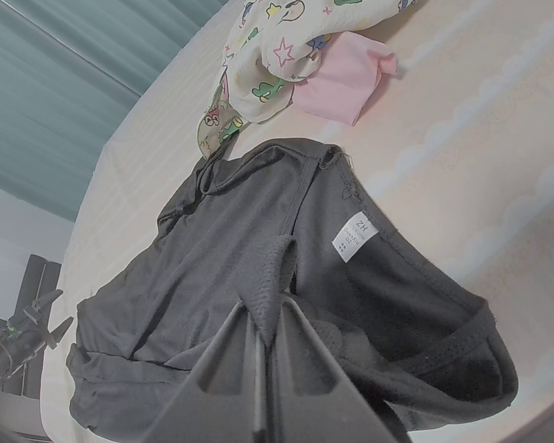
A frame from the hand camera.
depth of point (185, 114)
48.0 cm
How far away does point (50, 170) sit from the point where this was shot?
155.5 cm
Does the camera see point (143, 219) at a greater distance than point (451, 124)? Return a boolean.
True
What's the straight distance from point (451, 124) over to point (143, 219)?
45.2 cm
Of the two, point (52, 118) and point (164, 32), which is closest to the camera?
Point (164, 32)
